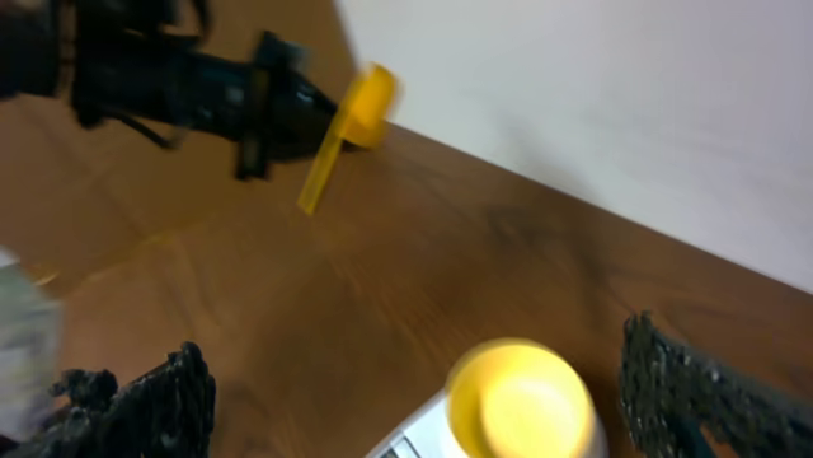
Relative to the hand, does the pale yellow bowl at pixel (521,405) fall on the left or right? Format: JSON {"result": "right"}
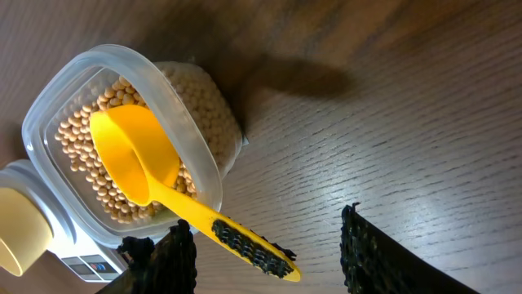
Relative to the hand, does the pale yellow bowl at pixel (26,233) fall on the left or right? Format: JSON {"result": "left"}
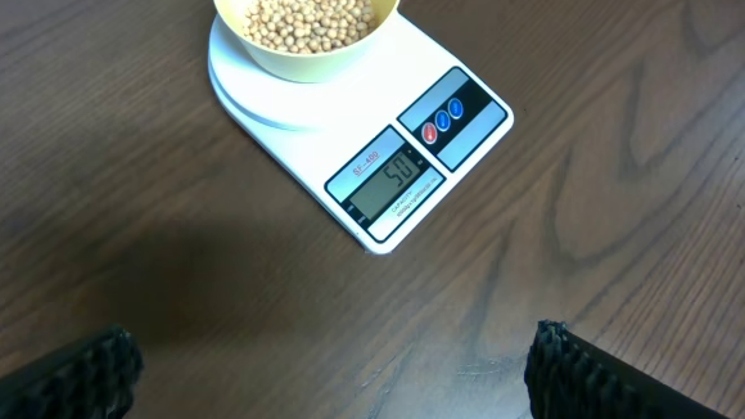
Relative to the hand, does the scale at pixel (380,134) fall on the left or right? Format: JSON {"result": "right"}
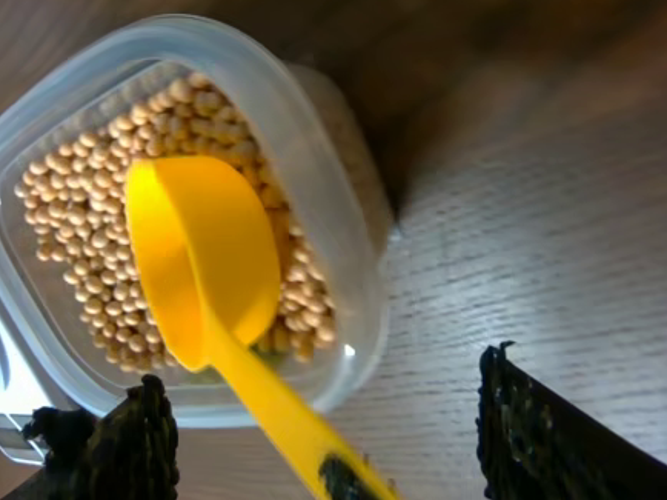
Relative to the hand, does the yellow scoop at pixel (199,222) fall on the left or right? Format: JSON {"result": "left"}
